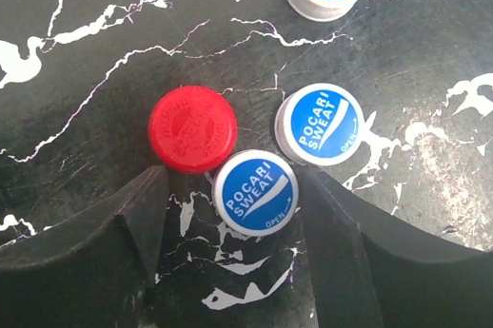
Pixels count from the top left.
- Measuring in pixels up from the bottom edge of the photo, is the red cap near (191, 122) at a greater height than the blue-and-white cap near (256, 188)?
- Yes.
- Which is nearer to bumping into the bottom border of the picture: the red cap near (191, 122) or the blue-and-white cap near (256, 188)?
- The blue-and-white cap.
